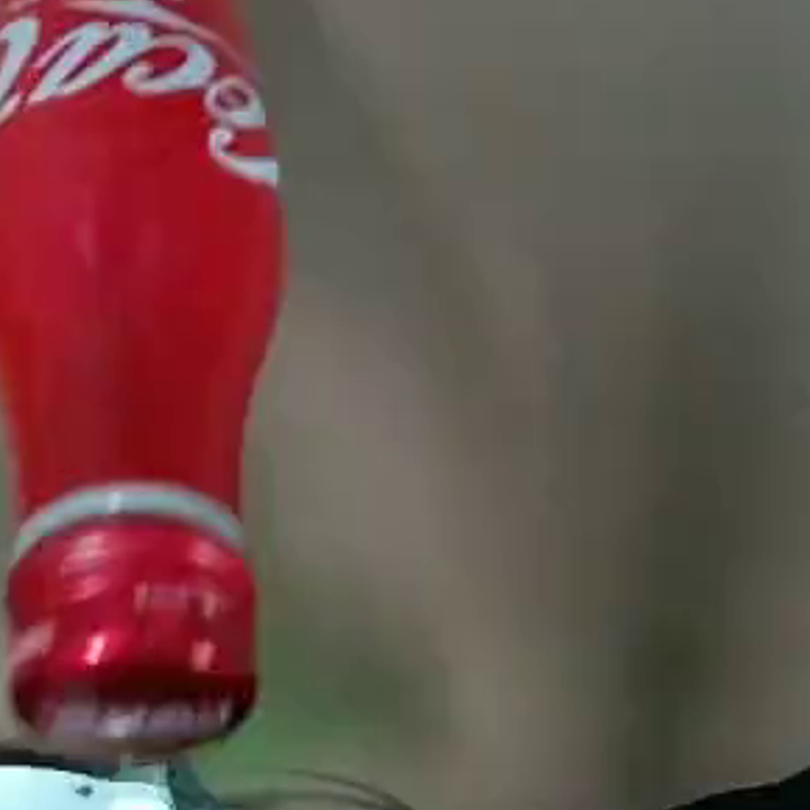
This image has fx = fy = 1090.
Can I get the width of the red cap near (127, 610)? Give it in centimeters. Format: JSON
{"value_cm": 2.6}
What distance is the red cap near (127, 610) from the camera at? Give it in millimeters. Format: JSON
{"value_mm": 113}
